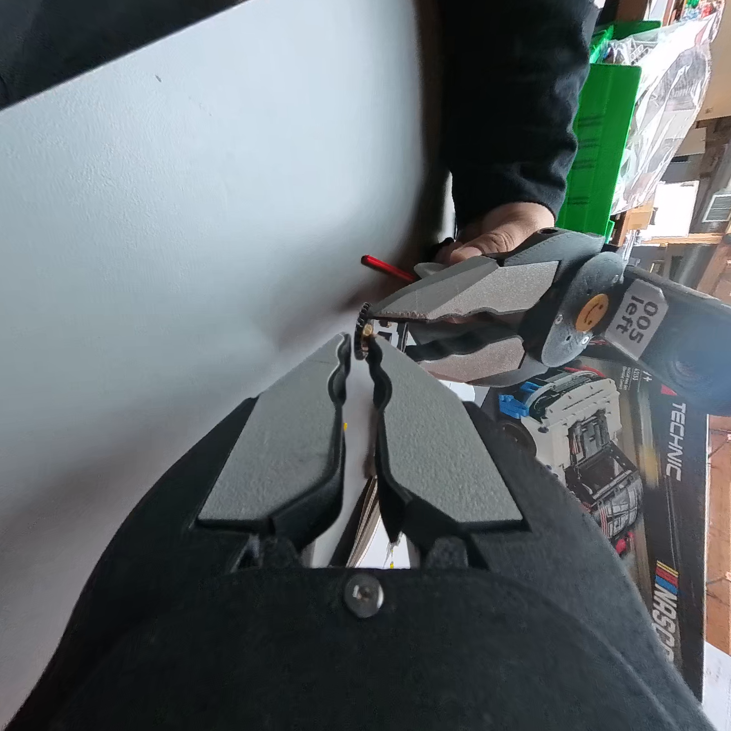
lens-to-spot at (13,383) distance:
4 in
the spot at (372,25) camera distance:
7 in
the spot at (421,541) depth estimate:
3 in
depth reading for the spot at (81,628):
2 in
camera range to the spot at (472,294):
6 in
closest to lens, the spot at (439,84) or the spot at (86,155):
The spot at (86,155)
